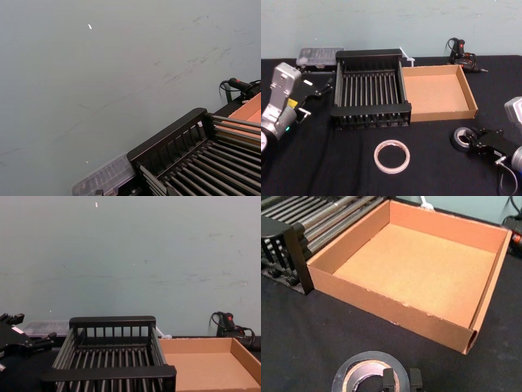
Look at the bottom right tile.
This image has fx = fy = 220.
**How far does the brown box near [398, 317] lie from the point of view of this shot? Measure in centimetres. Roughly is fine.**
I'd say 23 centimetres.

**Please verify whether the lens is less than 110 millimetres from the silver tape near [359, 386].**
No

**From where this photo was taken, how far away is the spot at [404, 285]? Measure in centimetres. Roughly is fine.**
It's 29 centimetres away.

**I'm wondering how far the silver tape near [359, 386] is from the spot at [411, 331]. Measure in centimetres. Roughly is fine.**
Around 8 centimetres.

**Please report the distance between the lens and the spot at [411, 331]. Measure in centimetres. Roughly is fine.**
Approximately 24 centimetres.

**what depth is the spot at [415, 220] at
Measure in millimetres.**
I'd say 378 millimetres.

